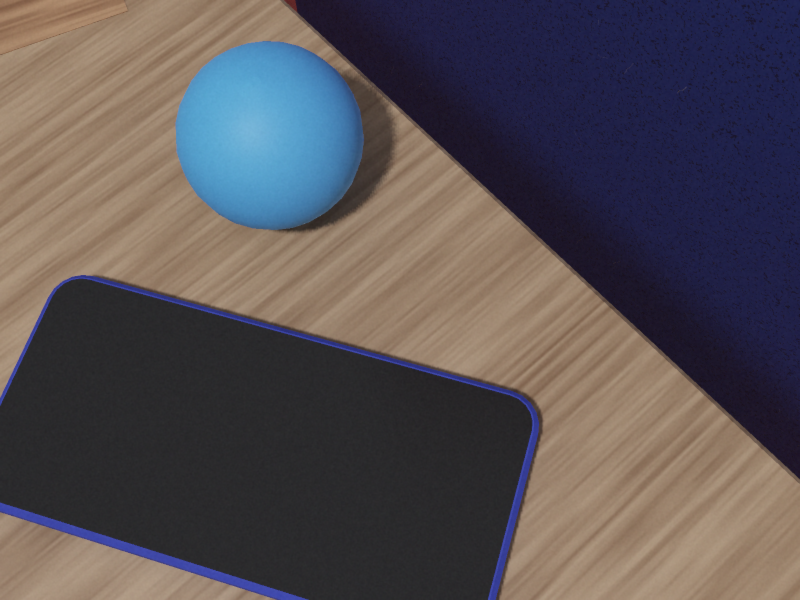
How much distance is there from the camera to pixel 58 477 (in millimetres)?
287

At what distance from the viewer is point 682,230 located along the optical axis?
74.7 cm

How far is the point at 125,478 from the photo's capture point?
0.287 metres

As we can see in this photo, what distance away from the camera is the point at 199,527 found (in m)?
0.280

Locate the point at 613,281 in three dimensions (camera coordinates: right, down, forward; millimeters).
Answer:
(190, -16, 896)

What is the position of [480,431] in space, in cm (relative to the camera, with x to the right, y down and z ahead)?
(2.3, 3.8, 28.9)

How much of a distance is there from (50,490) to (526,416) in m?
0.137

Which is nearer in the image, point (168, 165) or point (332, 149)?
point (332, 149)

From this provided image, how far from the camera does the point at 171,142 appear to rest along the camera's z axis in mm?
341

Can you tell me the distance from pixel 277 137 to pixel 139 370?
8.2 centimetres

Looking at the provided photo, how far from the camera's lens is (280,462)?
0.941 ft

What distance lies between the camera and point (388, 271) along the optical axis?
31.9 centimetres

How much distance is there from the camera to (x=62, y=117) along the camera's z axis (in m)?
0.347

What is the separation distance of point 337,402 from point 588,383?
7.5cm

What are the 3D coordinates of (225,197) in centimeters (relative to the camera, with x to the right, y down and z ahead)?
(-5.0, -3.0, 29.0)

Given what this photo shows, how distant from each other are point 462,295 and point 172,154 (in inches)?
4.33

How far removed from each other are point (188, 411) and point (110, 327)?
0.123 feet

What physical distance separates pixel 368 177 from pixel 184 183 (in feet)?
0.201

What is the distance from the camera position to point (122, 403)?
0.970ft

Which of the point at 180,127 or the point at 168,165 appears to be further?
the point at 168,165

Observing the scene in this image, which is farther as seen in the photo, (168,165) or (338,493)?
(168,165)
